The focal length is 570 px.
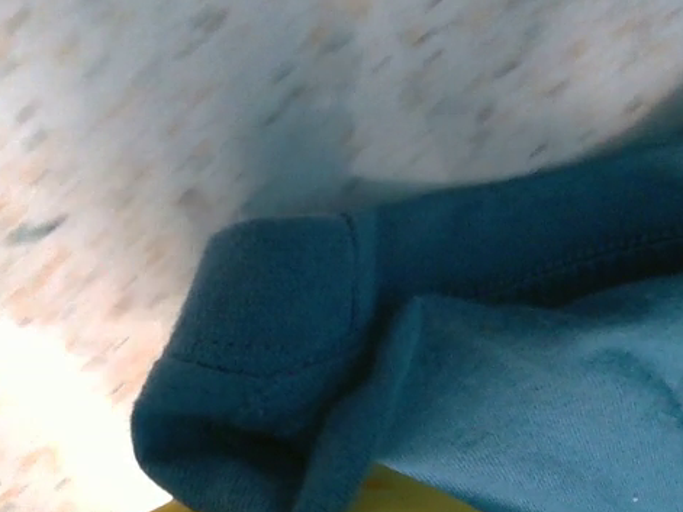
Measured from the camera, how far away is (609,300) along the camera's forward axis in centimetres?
10.4

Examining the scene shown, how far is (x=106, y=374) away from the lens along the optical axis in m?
0.097

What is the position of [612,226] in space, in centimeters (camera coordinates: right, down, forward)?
(4.8, -0.5, 10.3)

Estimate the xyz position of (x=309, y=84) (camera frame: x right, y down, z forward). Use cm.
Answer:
(-0.5, -2.5, 8.5)

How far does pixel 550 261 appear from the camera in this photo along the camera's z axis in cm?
10.2

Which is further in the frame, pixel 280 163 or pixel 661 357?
pixel 661 357

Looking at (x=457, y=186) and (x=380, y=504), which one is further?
(x=457, y=186)

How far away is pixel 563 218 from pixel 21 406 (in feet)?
0.333

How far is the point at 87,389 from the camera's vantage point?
0.319 feet

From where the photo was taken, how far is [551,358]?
0.102m

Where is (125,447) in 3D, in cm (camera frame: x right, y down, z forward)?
(-4.1, 3.7, 10.4)

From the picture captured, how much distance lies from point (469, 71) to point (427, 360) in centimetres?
4.7

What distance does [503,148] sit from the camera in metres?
0.097

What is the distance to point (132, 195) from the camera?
0.086m

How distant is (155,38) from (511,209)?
63mm

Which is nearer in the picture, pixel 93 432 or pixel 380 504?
pixel 380 504

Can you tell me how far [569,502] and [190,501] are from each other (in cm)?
8.8

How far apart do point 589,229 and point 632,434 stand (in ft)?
0.152

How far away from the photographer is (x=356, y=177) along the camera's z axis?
93mm

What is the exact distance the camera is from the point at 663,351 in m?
0.108
